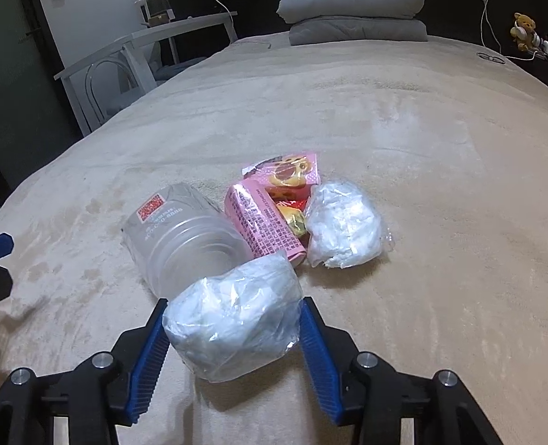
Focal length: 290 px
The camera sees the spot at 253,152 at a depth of 31 cm.
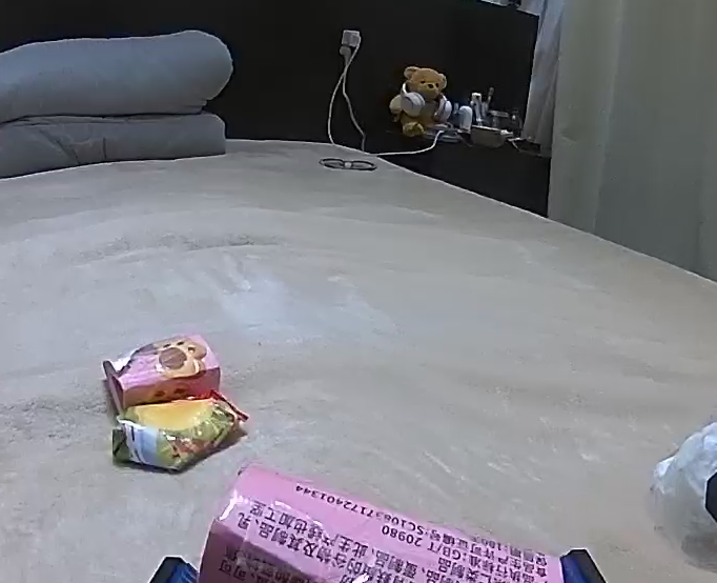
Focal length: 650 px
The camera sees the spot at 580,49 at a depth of 195 cm.
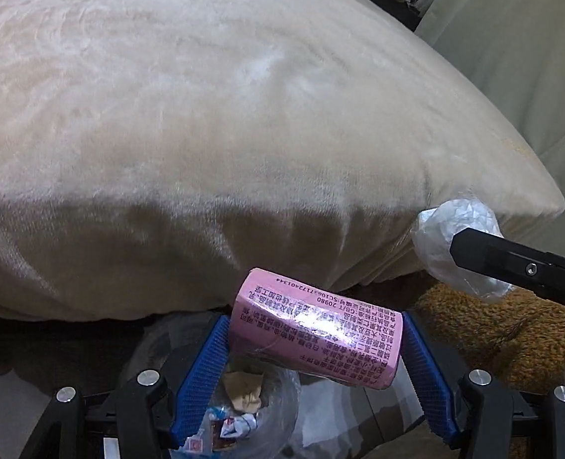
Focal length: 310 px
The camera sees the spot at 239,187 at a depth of 17 cm.
